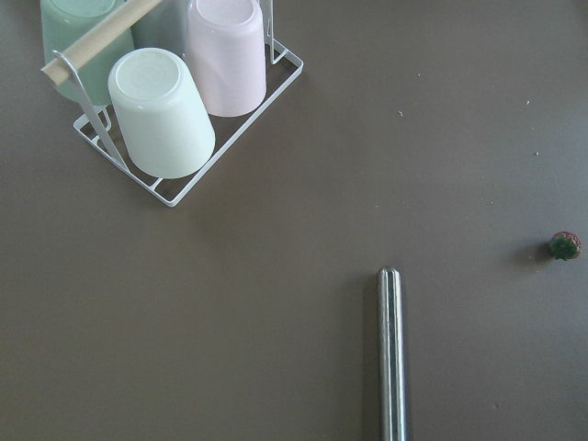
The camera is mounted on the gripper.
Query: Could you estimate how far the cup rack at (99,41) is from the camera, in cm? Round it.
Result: 29cm.
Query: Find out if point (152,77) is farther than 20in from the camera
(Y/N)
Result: N.
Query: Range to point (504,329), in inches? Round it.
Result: 18in.
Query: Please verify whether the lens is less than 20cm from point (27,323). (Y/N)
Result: N.
